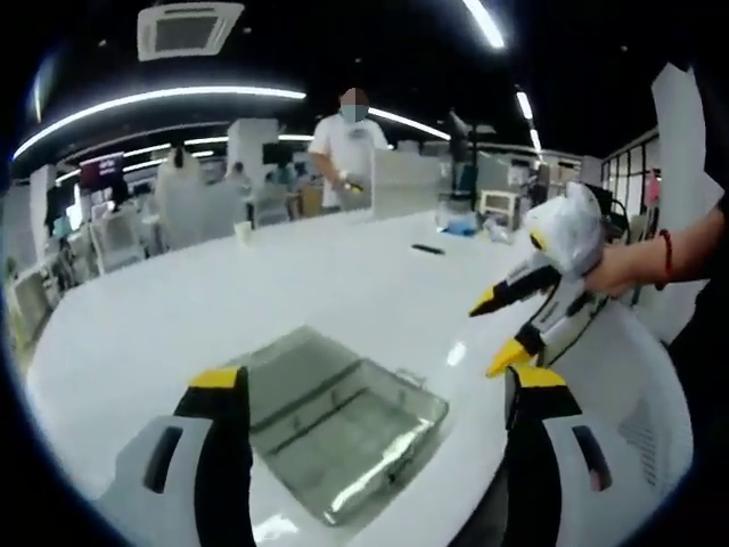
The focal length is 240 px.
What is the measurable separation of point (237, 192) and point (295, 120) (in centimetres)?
428.2

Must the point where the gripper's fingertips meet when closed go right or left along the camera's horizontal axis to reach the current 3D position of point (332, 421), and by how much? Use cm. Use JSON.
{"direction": "left", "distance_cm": 4.4}

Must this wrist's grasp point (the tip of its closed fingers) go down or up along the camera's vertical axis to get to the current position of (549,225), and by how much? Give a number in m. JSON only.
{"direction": "up", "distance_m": 0.088}

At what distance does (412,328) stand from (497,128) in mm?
5599

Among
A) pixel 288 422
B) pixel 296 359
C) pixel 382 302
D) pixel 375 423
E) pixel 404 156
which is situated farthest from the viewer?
pixel 404 156

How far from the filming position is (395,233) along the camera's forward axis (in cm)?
100.1

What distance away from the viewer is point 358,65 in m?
2.709

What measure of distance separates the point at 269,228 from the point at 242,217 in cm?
23.8

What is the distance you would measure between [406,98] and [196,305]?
4810 mm

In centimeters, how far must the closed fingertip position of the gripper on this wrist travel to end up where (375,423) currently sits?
15.9

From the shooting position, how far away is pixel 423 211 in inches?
59.34

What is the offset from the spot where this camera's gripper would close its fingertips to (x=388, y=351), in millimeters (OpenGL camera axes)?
(24, -76, -217)

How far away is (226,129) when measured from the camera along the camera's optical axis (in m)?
3.901

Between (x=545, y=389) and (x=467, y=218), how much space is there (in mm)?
1216

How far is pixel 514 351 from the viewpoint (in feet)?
0.637

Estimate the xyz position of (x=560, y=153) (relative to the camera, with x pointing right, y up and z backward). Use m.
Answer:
(4.284, 2.584, -3.869)

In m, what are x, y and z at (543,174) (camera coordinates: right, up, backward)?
(3.238, 1.736, -3.558)

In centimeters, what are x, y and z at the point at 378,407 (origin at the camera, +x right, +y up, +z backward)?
(0.5, -16.4, -24.7)

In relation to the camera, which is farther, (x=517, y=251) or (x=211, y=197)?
(x=211, y=197)

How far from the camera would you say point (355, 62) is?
262.8cm

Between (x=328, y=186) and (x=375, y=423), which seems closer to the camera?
(x=375, y=423)

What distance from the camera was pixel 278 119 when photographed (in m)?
4.139

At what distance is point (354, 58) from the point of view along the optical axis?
253.5 cm

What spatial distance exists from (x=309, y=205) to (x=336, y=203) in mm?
2845

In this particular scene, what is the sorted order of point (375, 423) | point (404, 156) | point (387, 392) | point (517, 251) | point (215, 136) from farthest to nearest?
1. point (215, 136)
2. point (404, 156)
3. point (517, 251)
4. point (387, 392)
5. point (375, 423)

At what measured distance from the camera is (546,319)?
0.185 meters

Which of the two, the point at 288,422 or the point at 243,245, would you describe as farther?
the point at 243,245
